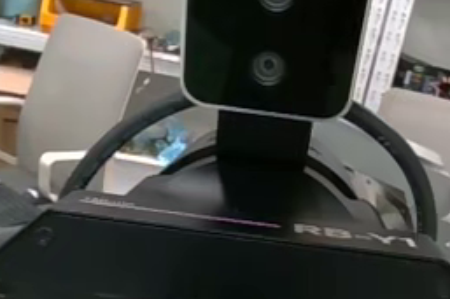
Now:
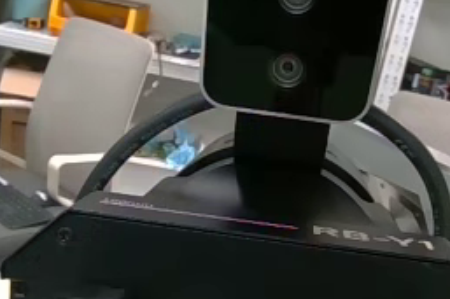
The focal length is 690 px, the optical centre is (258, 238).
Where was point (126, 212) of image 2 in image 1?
[107, 211]
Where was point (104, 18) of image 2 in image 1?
[95, 15]
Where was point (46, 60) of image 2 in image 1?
[37, 57]
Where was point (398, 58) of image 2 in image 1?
[390, 55]
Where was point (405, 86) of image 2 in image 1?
[397, 83]
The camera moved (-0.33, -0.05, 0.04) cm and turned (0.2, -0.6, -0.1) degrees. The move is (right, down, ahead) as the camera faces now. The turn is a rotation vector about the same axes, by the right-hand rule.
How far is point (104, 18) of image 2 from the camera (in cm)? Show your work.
Same point in image 1: (95, 15)
Lens distortion: small
With the camera's turn undone = (95, 15) rotated by (-0.2, 0.6, 0.1) degrees = (103, 18)
Shift in x = 103 - 104 = -1 px, too small to triangulate
Depth ≈ 243.4 cm
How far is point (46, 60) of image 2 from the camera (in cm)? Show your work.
Same point in image 1: (37, 57)
Lens distortion: small
With the camera's turn undone = (37, 57) rotated by (-0.2, 0.6, 0.1) degrees = (45, 60)
Shift in x = 45 - 46 = -1 px, too small to triangulate
Depth ≈ 252.4 cm
